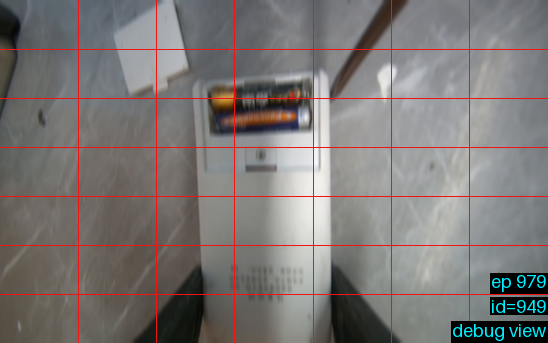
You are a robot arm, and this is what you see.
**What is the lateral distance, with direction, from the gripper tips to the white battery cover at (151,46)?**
Left: 6.9 centimeters

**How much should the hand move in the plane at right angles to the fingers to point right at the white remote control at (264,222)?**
Left: 0.0 centimeters / up: 3.2 centimeters

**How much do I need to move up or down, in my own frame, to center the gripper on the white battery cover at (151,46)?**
Up: 9.7 centimeters

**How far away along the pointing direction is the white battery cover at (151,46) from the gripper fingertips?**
7.5 centimeters

